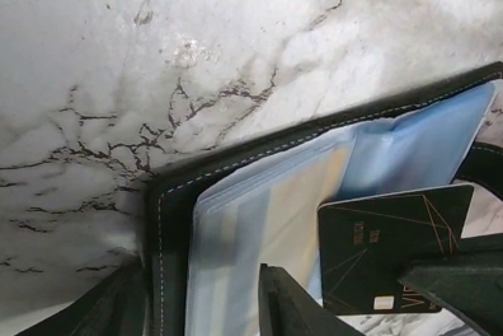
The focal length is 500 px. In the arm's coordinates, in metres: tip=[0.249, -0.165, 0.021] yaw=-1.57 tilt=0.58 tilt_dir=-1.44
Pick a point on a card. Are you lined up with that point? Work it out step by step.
Card: pixel (371, 236)
Going straight down, the gripper lands at: (197, 275)
Gap right in the image: about 0.072 m
Gap up in the image: about -0.022 m, after correcting for the viewing angle (in raw pixels, the point is above the landing spot)
Image right, in the arm's axes = (cos(yaw), sin(yaw)) = (cos(-1.57), sin(-1.57)) = (0.001, -1.000)
Image up, in the arm's axes = (-sin(yaw), cos(yaw)) = (1.000, 0.001)
Move = gap right * image right + gap up * image up = 0.072 * (0.001, -1.000) + (-0.022) * (1.000, 0.001) = (-0.022, -0.072) m
New position = tip + move = (0.249, -0.165) + (-0.022, -0.072) = (0.227, -0.237) m
Length of the move = sqrt((-0.022)^2 + (-0.072)^2) = 0.075 m
Lined up (within 0.02 m)? 0.075 >= 0.02, so no
